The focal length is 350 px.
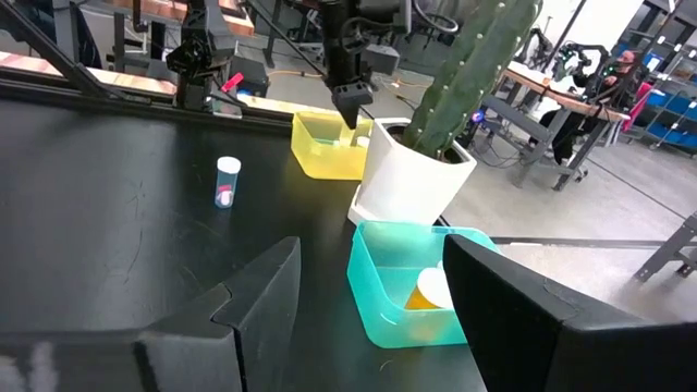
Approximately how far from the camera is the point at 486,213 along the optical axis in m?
2.440

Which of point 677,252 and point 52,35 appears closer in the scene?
point 52,35

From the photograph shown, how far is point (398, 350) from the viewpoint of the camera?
13.48 inches

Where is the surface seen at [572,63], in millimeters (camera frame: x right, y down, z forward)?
(2005, -1151, 3111)

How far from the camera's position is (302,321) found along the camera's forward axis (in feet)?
1.112

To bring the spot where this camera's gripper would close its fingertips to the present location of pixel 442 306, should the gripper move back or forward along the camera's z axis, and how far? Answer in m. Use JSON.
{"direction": "forward", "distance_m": 0.212}

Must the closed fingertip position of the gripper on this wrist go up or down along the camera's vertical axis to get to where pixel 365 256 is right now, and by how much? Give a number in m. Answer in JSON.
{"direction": "down", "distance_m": 0.045}

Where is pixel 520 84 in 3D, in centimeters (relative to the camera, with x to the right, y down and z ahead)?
(153.0, -96.1, 310.0)

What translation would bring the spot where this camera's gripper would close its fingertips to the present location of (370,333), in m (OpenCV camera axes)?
(0.013, 0.116, 0.232)

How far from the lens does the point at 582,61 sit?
9.562 feet

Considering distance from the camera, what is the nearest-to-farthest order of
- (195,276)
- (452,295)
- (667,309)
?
(452,295), (195,276), (667,309)

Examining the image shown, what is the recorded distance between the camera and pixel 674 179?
4759 mm

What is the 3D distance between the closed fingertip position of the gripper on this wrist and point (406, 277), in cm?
34.2

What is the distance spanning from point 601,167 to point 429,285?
4.973 m

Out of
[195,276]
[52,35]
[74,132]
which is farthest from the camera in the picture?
[52,35]

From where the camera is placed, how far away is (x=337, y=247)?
0.444 meters

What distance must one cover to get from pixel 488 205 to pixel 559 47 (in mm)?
1905

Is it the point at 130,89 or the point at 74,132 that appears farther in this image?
the point at 130,89

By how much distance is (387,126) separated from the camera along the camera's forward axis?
1.548 feet

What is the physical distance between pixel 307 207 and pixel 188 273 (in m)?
0.190

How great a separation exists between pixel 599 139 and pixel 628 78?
50.3cm

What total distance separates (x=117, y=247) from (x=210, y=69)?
1.138ft

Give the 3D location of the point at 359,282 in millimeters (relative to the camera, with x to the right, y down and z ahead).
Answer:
(15, 92, 368)

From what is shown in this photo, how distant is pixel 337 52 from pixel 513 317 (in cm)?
48.4

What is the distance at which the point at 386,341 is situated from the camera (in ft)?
1.091

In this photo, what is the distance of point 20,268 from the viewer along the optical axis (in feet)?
0.983
